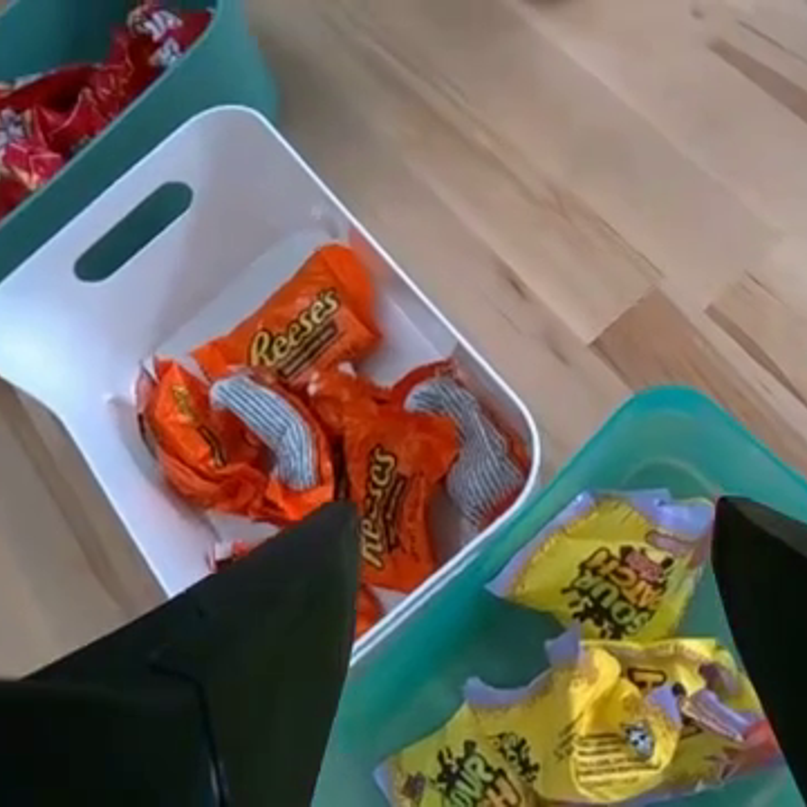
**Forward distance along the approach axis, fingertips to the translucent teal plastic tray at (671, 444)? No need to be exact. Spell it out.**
one hundred forty-seven millimetres

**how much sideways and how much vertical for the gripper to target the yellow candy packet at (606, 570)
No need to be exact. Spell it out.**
right: thirty-two millimetres; down: eighty-three millimetres

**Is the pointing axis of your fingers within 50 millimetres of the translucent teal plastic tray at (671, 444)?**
nope

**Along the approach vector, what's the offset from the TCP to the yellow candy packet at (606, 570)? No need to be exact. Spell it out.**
one hundred fourteen millimetres

